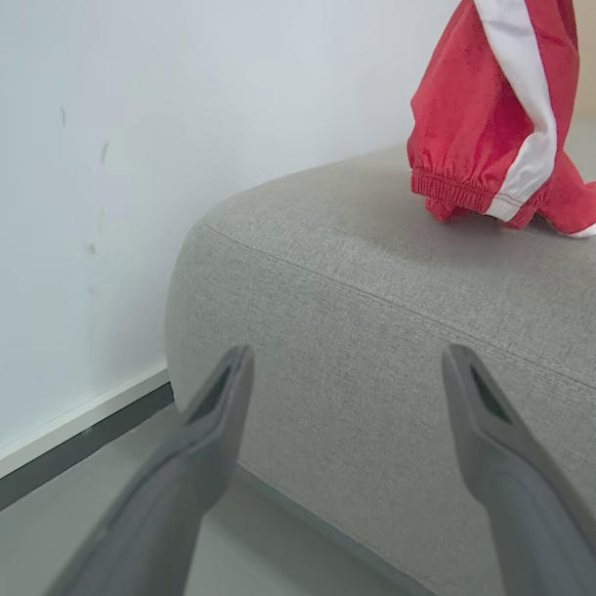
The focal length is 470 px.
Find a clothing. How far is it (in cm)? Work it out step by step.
Position in the image: (493, 100)
Edges: (412, 104), (573, 104)
Size in pixels = 573 - 412 = 161 px
True size ≈ 10.5 cm
Depth = focal length * true size / size in pixels = 470 * 10.5 / 161 = 30.7 cm
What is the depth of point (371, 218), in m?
0.39
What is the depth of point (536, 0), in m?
0.27
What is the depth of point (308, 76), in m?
0.65
